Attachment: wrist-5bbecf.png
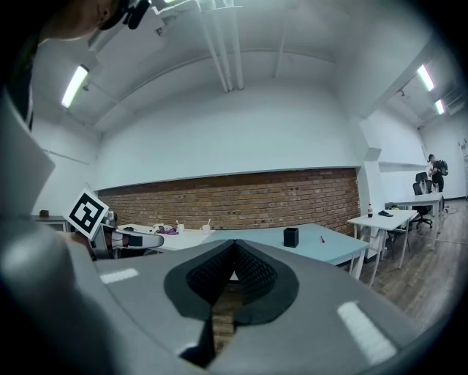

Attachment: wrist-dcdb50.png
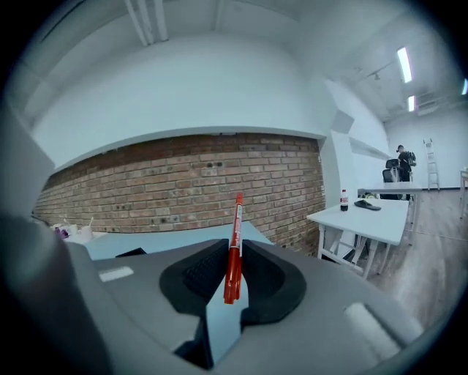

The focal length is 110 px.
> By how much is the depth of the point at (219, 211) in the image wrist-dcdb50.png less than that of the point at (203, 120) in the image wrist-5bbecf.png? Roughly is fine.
60 centimeters
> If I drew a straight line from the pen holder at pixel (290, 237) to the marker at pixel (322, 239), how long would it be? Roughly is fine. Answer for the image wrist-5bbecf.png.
26 centimeters
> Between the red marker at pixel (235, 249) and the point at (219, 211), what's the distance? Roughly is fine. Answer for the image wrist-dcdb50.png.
66 centimeters
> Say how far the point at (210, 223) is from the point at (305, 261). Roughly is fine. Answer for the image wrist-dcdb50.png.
73 centimeters
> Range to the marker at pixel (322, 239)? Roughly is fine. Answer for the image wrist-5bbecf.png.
63 centimeters
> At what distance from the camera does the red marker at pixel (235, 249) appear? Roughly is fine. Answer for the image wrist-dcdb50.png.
10 centimeters
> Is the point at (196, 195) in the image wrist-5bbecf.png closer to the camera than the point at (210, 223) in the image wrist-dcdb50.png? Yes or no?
no
